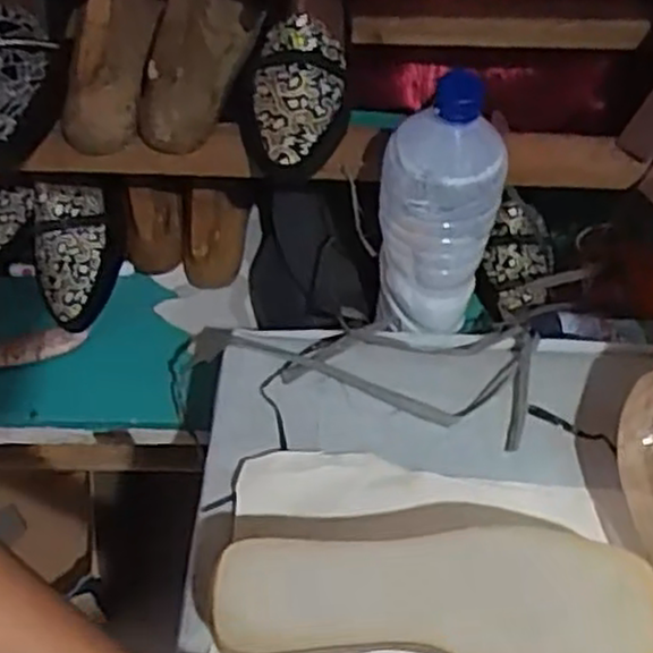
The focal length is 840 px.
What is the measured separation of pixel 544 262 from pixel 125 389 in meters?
0.408

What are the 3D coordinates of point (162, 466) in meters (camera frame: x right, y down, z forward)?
(-0.217, 0.185, 1.130)

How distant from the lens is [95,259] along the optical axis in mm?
760

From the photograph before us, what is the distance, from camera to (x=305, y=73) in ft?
2.025

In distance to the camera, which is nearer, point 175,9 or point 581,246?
point 175,9

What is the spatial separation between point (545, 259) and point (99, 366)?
1.408ft

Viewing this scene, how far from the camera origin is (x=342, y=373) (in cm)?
60.1

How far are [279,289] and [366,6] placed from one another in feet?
0.880

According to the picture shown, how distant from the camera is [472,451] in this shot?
22.42 inches

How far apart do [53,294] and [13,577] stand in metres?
0.405

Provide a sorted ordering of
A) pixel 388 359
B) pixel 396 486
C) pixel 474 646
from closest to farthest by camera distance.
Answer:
pixel 474 646 → pixel 396 486 → pixel 388 359

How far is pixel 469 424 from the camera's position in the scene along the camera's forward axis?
578 mm

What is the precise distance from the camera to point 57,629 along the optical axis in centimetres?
39.6

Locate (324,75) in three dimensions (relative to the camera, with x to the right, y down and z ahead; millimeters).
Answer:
(-1, -187, 623)

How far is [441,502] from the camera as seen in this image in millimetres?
551

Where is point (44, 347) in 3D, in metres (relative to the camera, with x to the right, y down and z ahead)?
(-0.252, 0.019, 0.764)

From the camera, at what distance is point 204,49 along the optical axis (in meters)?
0.627

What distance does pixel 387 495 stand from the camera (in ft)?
1.813

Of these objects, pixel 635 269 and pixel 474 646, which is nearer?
pixel 474 646

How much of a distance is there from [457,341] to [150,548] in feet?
2.312

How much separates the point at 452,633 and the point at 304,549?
90mm

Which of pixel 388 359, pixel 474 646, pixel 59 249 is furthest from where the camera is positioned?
pixel 59 249

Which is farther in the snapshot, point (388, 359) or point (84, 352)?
point (84, 352)
